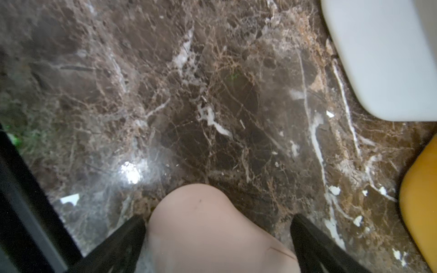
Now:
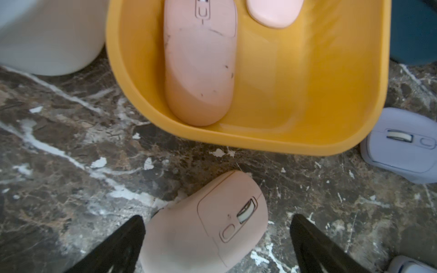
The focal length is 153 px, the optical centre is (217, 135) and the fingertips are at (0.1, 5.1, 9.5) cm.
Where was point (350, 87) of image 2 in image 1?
out of view
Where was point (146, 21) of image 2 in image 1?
out of view
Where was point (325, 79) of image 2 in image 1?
out of view
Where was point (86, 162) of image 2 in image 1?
[329, 182]
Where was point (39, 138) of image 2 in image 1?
[316, 135]
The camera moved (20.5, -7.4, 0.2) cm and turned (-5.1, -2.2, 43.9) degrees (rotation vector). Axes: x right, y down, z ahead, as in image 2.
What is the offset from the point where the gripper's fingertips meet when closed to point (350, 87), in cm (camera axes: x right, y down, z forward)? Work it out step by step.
Match in image 1: out of view, so can't triangulate
Depth ≈ 12.2 cm
Right of the camera ≈ 10.7 cm
Down from the camera ≈ -3.6 cm
Offset = (right, down, depth) - fingertips = (10.7, -3.6, 12.2) - (0.1, 5.1, 9.5) = (10.6, -8.7, 2.7) cm
Between the fingers? no
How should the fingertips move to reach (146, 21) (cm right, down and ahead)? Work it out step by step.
Match in image 1: out of view, so can't triangulate
Depth ≈ 10.2 cm
Right of the camera ≈ -4.8 cm
Down from the camera ≈ -7.1 cm
Offset = (right, down, depth) - fingertips = (-4.8, -7.1, 10.2) - (0.1, 5.1, 9.5) = (-4.9, -12.2, 0.7) cm
Between the fingers? no
